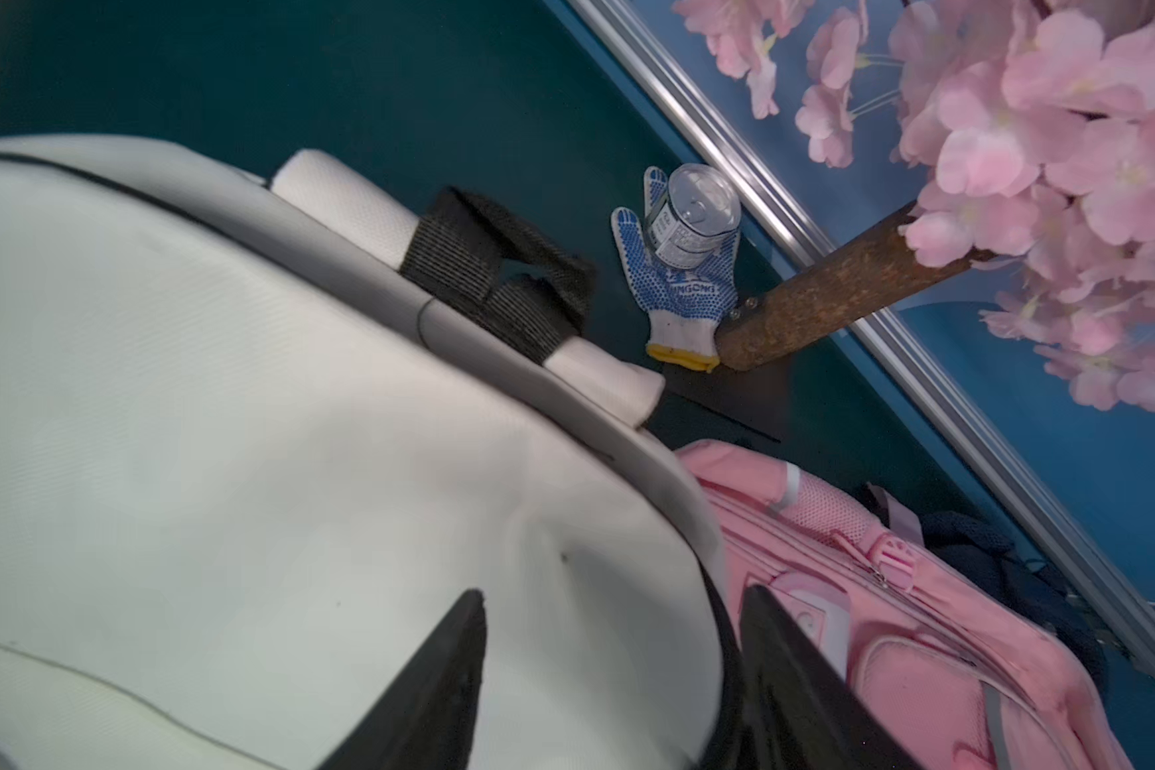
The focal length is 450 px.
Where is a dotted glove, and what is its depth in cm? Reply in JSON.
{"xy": [686, 288], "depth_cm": 45.6}
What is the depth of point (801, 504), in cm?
35.8
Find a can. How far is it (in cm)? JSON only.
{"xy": [692, 213], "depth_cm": 42.9}
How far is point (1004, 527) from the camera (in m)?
0.512
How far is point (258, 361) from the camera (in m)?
0.122
